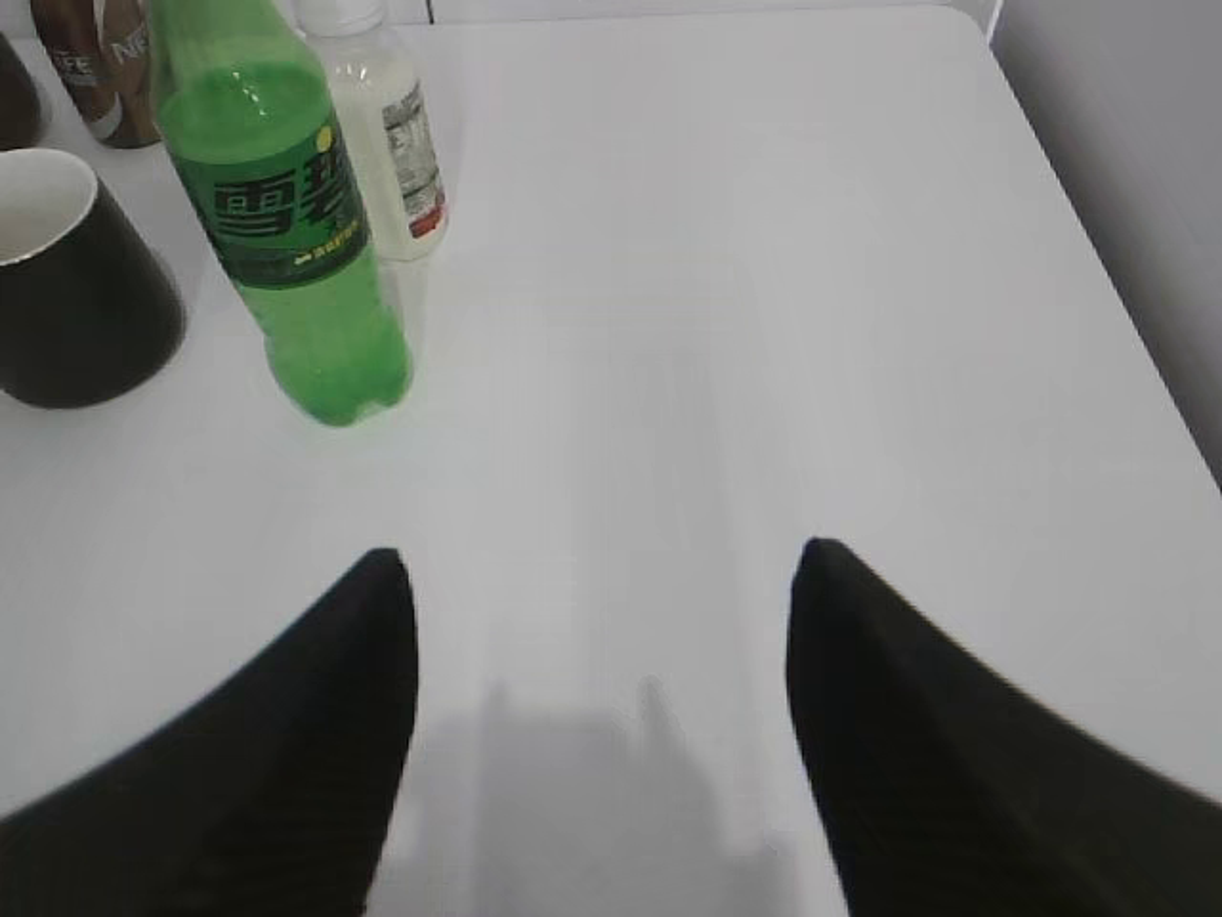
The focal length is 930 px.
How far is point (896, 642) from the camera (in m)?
0.092
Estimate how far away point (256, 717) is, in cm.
8.1
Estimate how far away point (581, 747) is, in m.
0.309
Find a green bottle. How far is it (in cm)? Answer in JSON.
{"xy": [243, 106], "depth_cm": 27.6}
